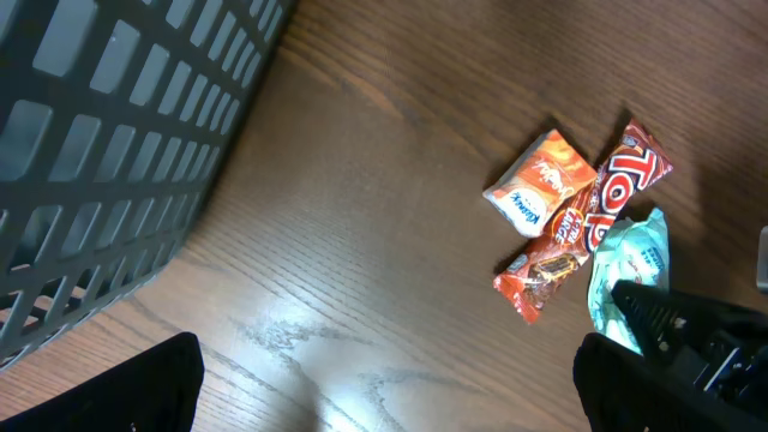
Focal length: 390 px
The breadth of the packet at pixel (550, 173) is about 48 millimetres.
The real-world length of the packet at pixel (550, 173) comes to approximately 73 millimetres.
The grey basket at pixel (132, 72) and the packet at pixel (550, 173) sit about 270 millimetres from each other.
